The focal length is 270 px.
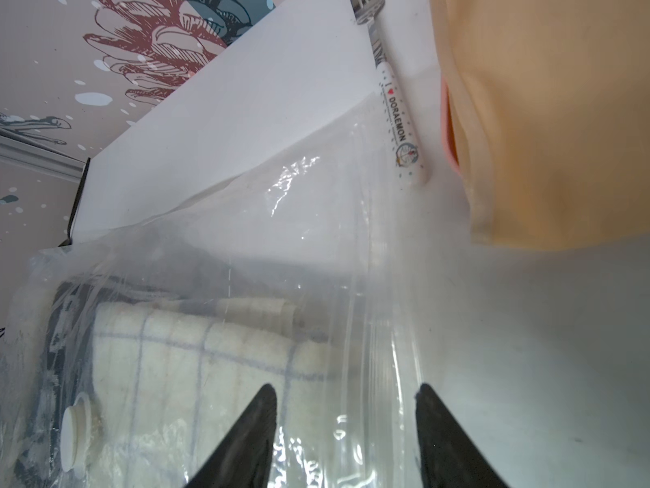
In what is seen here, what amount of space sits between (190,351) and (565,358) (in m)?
0.182

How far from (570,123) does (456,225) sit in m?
0.058

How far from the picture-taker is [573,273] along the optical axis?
0.105 meters

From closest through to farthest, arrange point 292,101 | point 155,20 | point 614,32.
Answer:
point 614,32 → point 292,101 → point 155,20

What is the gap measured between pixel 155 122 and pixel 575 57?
476mm

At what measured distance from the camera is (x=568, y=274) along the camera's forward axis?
106 millimetres

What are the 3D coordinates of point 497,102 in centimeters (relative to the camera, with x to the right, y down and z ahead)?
(7.7, -5.9, 11.7)

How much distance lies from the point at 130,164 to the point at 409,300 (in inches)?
18.82

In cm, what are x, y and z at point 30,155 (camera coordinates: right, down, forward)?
(-60.9, -17.1, 60.1)

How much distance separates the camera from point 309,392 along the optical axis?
4.88 inches

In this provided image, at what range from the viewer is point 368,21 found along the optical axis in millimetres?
194

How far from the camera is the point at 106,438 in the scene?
0.627 ft

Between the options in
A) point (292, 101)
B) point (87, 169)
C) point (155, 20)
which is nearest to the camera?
point (292, 101)

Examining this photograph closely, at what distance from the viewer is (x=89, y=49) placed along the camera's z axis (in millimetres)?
395

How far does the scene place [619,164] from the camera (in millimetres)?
93

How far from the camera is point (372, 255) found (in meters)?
0.159

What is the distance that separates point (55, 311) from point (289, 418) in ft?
1.252

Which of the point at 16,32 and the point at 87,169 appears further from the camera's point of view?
the point at 87,169

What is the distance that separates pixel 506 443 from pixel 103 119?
2.289 ft

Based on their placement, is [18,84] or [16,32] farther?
[18,84]

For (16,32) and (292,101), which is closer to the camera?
(292,101)

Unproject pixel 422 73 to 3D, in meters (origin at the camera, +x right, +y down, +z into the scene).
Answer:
(0.059, -0.095, 0.160)

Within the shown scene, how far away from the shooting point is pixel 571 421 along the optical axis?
99 millimetres
